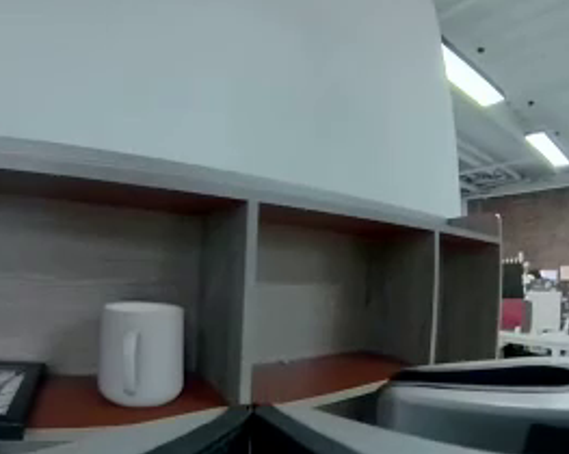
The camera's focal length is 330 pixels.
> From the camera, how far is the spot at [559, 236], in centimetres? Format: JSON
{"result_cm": 418.7}
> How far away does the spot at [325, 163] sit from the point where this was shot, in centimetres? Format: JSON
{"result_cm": 53.3}
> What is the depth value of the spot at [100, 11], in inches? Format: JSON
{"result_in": 14.1}
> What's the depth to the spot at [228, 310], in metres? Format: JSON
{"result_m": 0.320}
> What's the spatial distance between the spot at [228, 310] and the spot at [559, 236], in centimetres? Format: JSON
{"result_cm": 571.7}
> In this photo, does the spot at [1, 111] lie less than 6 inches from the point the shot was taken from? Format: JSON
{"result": false}
